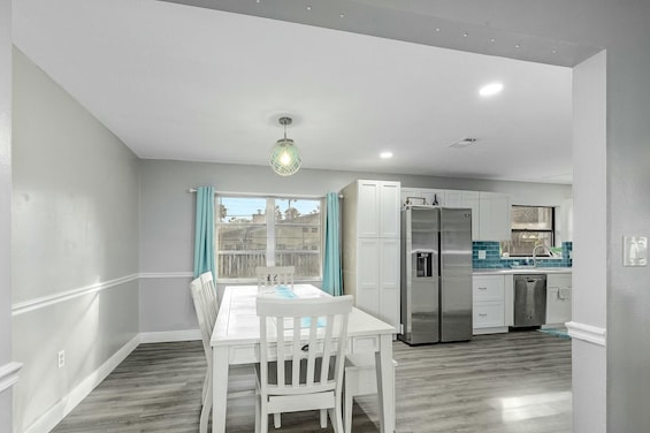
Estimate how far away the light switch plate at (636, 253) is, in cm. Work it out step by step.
Edge pixels: (635, 235), (635, 266)
Physical size ~ 12.6 cm
Apparent size = 266 - 235 = 31 px
Focal length ~ 310 px
Depth = focal length * physical size / apparent size = 310 * 12.6 / 31 = 126.0 cm
